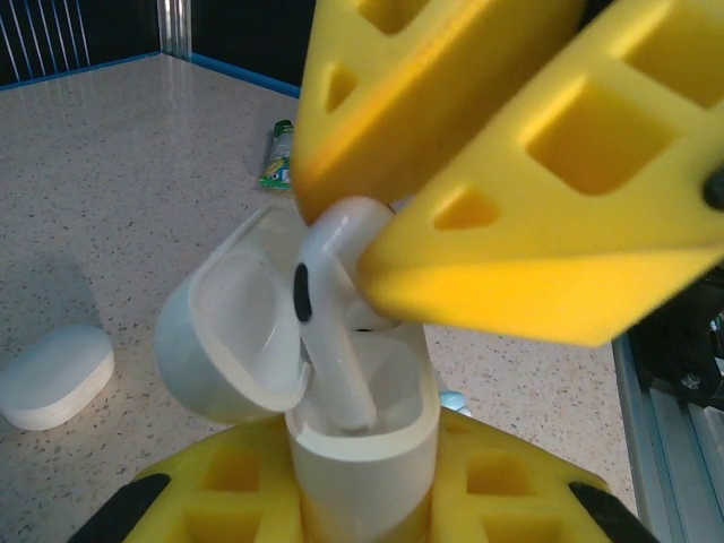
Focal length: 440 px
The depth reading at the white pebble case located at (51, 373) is 23 cm.
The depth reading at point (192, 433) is 24 cm.
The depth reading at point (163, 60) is 69 cm.
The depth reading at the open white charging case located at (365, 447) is 5 cm.
